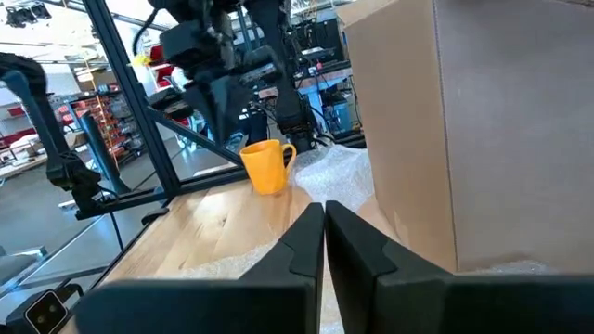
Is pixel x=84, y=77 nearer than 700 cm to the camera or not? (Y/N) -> Y
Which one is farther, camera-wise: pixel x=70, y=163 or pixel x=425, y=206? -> pixel x=70, y=163
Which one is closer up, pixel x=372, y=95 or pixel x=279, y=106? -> pixel x=372, y=95
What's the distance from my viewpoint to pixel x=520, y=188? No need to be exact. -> roughly 20 cm
